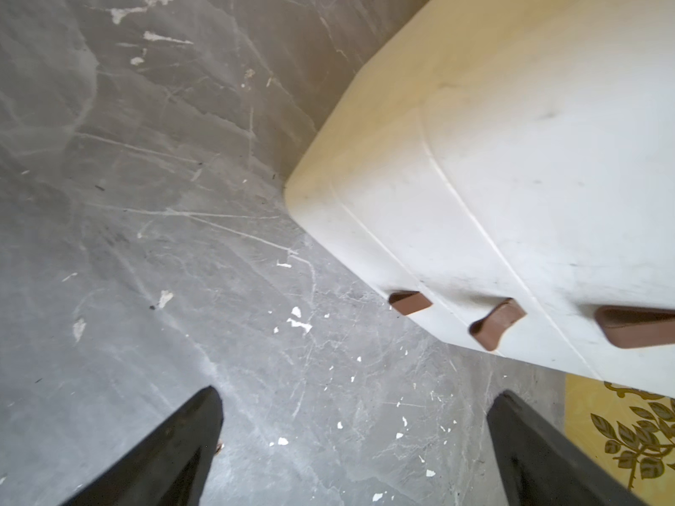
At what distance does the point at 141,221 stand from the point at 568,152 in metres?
0.22

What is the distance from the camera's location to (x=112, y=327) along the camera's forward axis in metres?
0.18

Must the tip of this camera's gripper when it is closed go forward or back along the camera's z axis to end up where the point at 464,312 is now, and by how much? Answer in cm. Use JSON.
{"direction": "forward", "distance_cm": 10.0}

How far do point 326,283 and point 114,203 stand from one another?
0.529 feet

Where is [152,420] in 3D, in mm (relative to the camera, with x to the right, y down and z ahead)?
(-118, 100, 189)

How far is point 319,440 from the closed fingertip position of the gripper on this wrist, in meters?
0.19

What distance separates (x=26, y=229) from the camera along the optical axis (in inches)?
6.42

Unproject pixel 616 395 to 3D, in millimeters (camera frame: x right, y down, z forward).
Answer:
(535, 255, 521)

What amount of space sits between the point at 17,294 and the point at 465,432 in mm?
437

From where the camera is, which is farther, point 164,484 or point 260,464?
point 260,464

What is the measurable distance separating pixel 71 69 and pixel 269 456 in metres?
0.28

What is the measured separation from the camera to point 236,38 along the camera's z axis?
228 millimetres

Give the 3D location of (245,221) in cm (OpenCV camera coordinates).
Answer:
(-7.2, -2.4, 22.5)

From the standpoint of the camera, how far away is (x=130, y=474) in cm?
6.6

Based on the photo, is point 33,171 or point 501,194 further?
point 33,171

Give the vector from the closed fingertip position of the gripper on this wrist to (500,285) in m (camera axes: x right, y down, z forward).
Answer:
(0.079, -0.033, 0.044)

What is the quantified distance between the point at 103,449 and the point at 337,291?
182mm

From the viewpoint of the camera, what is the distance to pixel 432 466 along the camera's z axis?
32.5cm

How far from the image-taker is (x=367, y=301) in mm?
286

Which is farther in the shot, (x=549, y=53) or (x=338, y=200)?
(x=338, y=200)

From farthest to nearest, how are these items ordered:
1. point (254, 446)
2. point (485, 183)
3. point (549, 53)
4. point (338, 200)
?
1. point (254, 446)
2. point (338, 200)
3. point (485, 183)
4. point (549, 53)

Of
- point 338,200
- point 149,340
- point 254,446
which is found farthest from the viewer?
point 254,446

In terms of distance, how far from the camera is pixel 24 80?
0.16m

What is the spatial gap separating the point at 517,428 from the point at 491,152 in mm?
76

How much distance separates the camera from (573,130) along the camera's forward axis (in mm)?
65

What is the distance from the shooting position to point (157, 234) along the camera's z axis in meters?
0.20

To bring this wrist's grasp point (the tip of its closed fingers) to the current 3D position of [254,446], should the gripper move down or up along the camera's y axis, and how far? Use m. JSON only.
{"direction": "down", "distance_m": 0.090}
